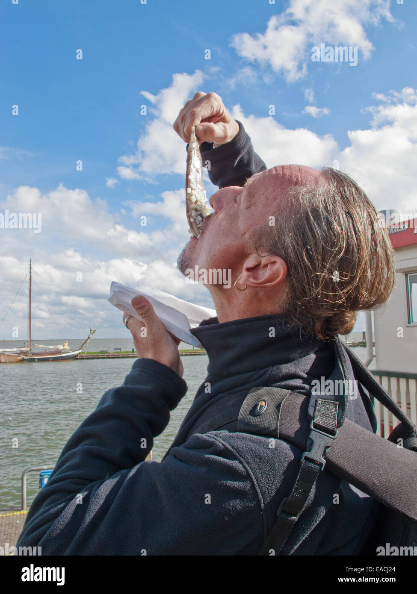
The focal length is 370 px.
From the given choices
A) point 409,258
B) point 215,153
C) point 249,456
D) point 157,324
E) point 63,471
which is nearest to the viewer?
point 249,456

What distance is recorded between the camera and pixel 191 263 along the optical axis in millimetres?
1911

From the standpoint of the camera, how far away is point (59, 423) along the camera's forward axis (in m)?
22.0

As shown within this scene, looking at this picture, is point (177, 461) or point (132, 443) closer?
point (177, 461)

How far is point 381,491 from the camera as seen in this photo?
40.8 inches

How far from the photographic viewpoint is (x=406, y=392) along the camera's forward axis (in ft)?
20.0

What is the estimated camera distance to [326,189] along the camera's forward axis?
152 centimetres

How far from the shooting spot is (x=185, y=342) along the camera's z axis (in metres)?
1.58

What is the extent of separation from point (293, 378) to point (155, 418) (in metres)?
0.53

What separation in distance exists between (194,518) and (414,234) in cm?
647

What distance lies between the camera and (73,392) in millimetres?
35188

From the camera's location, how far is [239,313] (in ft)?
5.32

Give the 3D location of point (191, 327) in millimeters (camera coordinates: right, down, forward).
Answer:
(-87, 153, 1894)

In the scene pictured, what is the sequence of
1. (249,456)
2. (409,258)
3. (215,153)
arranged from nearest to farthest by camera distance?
(249,456) → (215,153) → (409,258)

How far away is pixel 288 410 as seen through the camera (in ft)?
3.56

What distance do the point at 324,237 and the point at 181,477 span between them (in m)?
0.96

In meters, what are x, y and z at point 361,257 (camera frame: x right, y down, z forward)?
(0.58, -0.15, 1.42)

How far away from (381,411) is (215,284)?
5.56 metres

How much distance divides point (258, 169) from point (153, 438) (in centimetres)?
192

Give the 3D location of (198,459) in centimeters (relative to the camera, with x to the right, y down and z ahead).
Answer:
(-3, 46, 105)

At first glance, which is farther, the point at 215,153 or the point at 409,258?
the point at 409,258

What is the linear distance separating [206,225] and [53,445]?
62.5 feet
